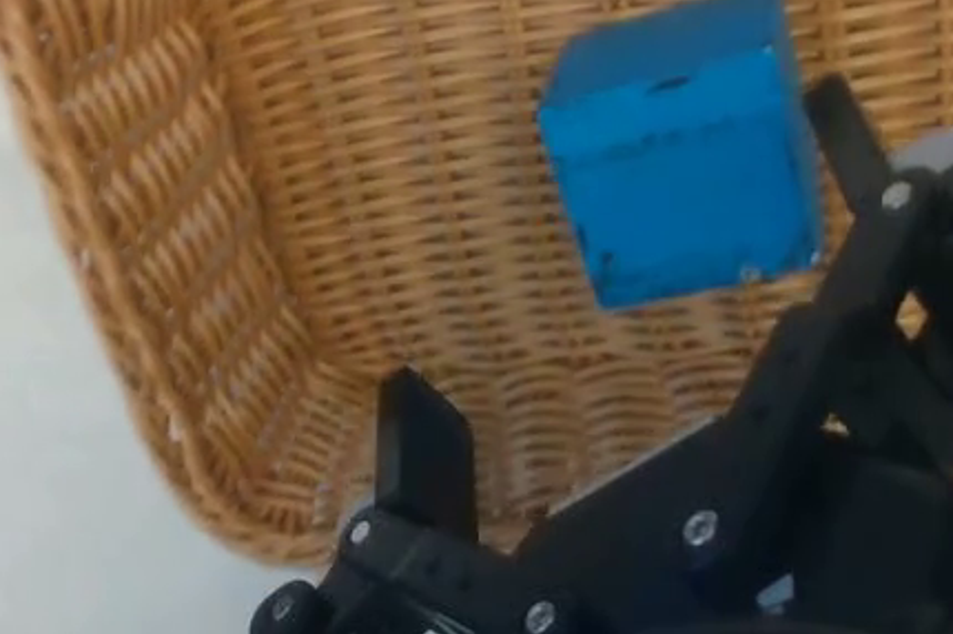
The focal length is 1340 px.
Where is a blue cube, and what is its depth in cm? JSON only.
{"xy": [674, 131], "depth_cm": 28.5}
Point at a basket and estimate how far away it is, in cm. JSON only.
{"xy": [275, 91], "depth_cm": 35.4}
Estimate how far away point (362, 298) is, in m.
0.382
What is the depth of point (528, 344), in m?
0.381
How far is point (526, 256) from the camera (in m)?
0.366
